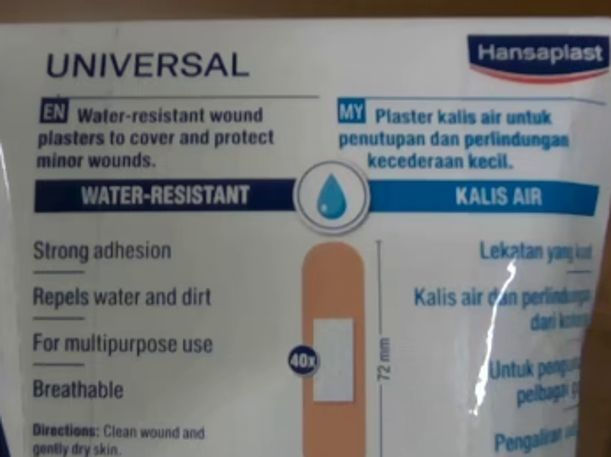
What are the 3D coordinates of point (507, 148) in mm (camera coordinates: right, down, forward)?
(22, -9, 65)

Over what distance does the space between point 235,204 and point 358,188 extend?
0.014m

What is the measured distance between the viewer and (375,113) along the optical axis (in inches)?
2.53

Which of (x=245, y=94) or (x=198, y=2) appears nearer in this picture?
(x=245, y=94)

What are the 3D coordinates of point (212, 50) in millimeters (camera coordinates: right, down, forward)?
(-11, -20, 64)

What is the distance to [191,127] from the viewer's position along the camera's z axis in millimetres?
63

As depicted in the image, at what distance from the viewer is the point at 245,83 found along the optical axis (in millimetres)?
64

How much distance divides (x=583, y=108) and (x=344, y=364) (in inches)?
1.56

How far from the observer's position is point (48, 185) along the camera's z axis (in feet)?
0.202

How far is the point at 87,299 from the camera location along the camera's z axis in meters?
0.062

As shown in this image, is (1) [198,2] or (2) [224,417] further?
(1) [198,2]

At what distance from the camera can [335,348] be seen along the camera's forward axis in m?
0.063

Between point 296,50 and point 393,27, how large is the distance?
0.011 meters

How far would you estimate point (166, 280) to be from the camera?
6.2 centimetres

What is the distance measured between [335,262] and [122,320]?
0.96 inches

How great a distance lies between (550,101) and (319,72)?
2.6cm

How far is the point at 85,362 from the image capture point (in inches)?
2.44

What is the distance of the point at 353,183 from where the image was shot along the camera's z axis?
0.064 metres

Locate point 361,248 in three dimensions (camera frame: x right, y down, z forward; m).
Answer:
(0.006, 0.002, 0.063)

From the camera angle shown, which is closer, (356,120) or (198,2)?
(356,120)
